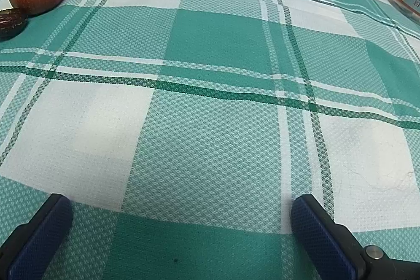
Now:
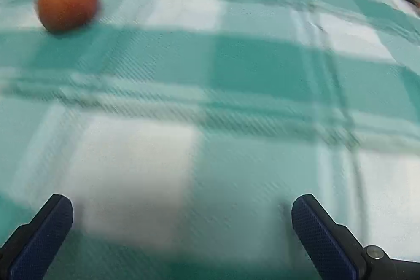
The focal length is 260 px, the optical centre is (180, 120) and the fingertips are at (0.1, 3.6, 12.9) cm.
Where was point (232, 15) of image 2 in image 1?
out of view
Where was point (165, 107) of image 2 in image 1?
[124, 76]
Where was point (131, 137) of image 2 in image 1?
[89, 102]
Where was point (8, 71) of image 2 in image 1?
out of view
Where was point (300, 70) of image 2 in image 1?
[263, 45]
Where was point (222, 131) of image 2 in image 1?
[180, 97]
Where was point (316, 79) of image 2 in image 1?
[278, 52]
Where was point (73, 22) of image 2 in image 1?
[42, 4]
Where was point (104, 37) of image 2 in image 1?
[71, 17]
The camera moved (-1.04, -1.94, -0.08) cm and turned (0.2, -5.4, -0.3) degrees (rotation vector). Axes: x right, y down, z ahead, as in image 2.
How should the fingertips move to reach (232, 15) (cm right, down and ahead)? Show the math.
In image 1: out of view, so can't triangulate
Estimated depth ≈ 23.2 cm
Right of the camera ≈ 5.0 cm
Down from the camera ≈ -10.1 cm
Offset = (right, down, depth) − fingertips = (5.0, -10.1, 23.2) − (0.1, 3.6, 12.9) = (4.9, -13.7, 10.3) cm
Between the fingers? no
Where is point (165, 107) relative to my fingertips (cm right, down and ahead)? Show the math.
In image 1: (124, 76)
Lens distortion: small
Corrected for the turn = (124, 76) rotated by (-0.2, 5.4, 0.3) degrees = (149, 77)
Disparity in y = 77 − 107 = -30 px
Pixels from centre = 77 − 120 = -43 px
Depth = (focal length × move down − pixels from centre × move ahead) / disparity = (260 × (-1.94) − (-43) × (-0.08)) / (-30) = (-504.4 − 3.44) / (-30) = -507.84 / (-30) = 16.9 cm
Right of the camera = (x − centre x) × depth / focal length = (165 − 180) × 16.9 / 260 = -1.0 cm
Down from the camera = (y − centre y) × depth / focal length = (107 − 120) × 16.9 / 260 = -0.8 cm
Offset = (right, down, depth) − fingertips = (-1.0, -0.8, 16.9) − (0.1, 3.6, 12.9) = (-1.1, -4.4, 4.0) cm
Between the fingers? no
